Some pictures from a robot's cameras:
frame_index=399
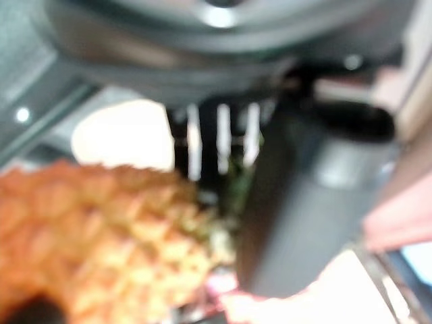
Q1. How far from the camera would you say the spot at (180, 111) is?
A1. 11.2 centimeters

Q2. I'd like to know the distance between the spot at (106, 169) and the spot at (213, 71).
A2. 8.5 centimeters

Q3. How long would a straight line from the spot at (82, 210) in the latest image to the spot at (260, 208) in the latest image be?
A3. 8.2 centimeters

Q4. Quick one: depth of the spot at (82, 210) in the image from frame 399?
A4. 9.4 centimeters

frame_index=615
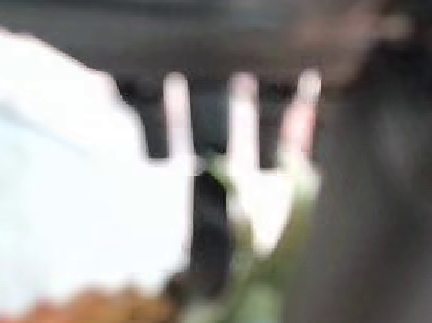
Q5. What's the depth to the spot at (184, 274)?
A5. 11.8 centimeters

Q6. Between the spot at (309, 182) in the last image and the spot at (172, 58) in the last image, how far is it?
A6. 4.8 centimeters

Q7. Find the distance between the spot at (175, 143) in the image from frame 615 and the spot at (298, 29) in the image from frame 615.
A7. 7.4 centimeters

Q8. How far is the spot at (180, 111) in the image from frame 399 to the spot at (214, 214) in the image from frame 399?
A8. 6.5 centimeters

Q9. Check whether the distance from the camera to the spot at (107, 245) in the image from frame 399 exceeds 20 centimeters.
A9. no

